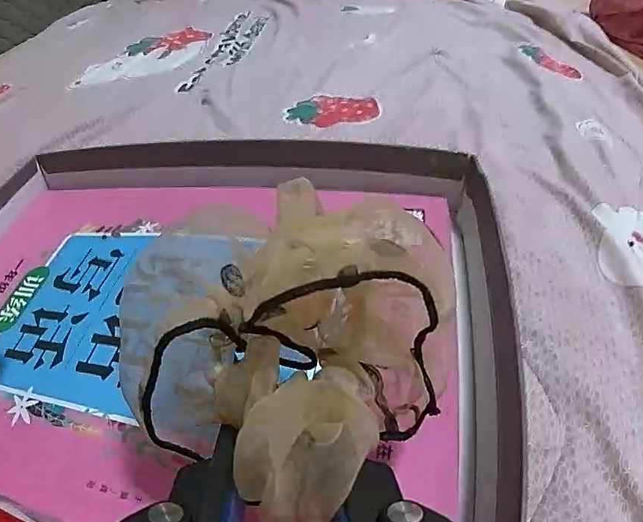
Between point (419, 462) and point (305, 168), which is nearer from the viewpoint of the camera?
point (419, 462)

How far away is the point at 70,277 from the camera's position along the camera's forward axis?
0.227 meters

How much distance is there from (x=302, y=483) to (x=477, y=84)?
394mm

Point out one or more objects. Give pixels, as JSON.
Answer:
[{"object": "black elastic cord", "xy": [312, 353]}]

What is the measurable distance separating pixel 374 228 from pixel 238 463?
0.203 feet

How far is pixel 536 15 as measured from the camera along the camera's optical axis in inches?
21.39

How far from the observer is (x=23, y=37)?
80.6cm

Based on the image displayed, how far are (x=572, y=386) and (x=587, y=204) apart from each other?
13.8cm

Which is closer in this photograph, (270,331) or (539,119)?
(270,331)

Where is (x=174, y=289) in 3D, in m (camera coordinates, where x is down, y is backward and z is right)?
(0.007, -0.108, -0.036)

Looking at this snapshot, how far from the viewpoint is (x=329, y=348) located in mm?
102

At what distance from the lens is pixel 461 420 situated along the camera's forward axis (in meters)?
0.159

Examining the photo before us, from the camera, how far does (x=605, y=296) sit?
20.1 cm

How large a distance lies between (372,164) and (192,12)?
52.5 cm

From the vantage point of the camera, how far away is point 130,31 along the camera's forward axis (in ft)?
1.899

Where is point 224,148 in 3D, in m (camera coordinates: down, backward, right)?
(-0.070, -0.273, -0.058)

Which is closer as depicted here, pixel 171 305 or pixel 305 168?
pixel 171 305

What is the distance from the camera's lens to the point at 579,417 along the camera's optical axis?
0.512ft
